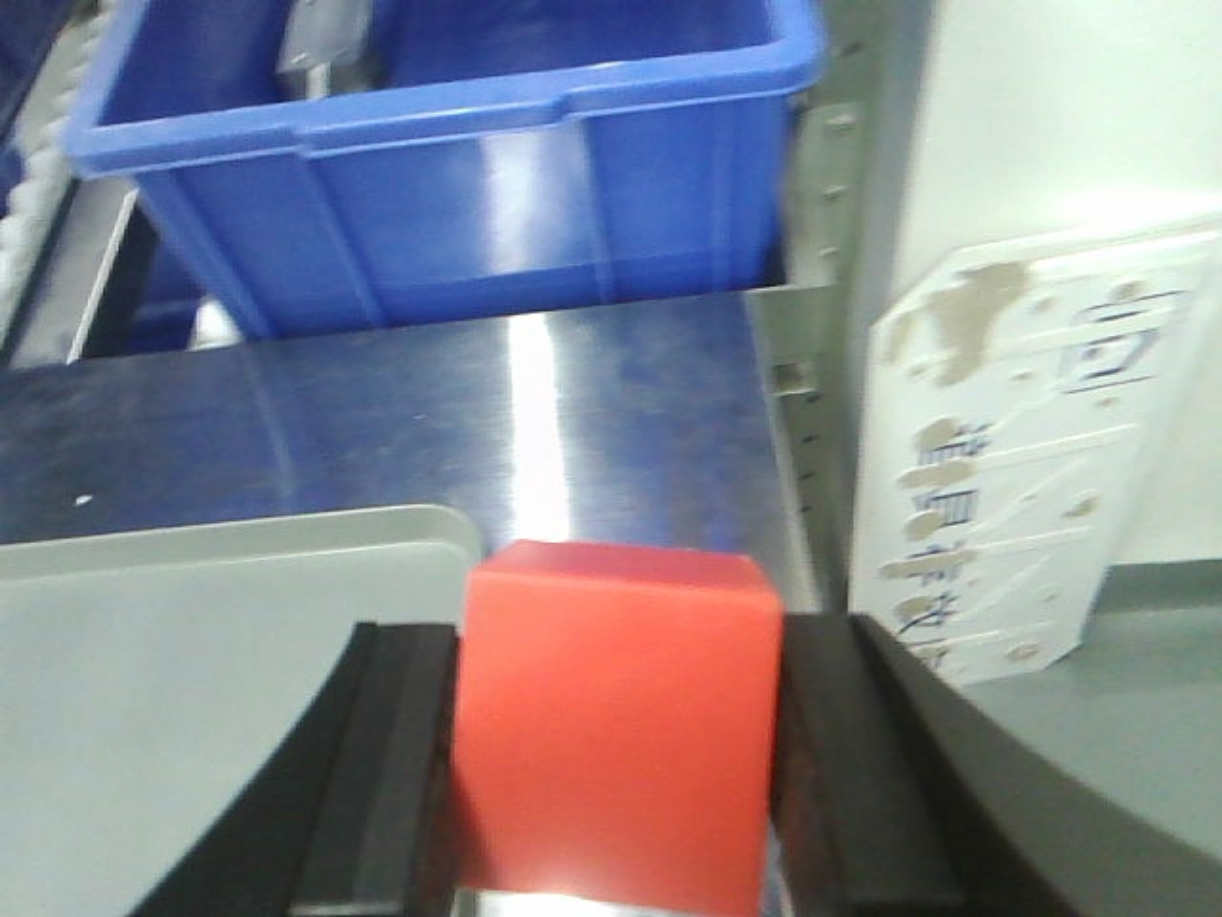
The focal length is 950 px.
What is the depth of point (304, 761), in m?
0.087
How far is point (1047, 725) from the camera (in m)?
1.133
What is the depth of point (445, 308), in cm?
54.3
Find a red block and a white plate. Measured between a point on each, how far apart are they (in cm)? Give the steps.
Red block: at (623, 671), depth ≈ 9.7 cm
White plate: at (1003, 476), depth ≈ 92.0 cm
Difference across the image ≈ 38.0 cm
Depth difference = 92.0 − 9.7 = 82.3 cm
Total distance = √(difference across the image² + depth difference²) = √(38.0² + 82.3²) = 90.6 cm
